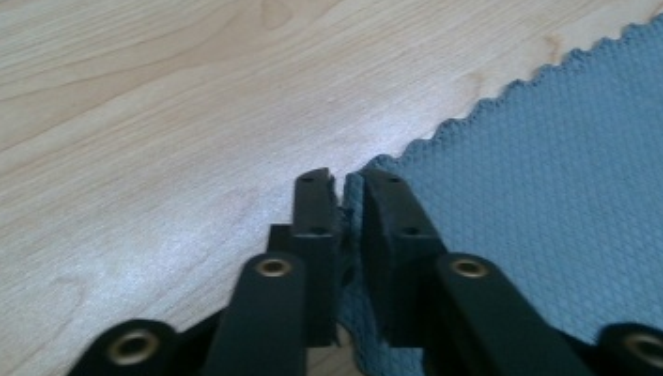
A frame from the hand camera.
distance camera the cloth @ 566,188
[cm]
12.4 cm
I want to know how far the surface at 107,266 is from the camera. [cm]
10.6 cm
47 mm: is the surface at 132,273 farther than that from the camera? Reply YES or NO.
YES
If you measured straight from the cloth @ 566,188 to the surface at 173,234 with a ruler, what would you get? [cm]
11.4 cm
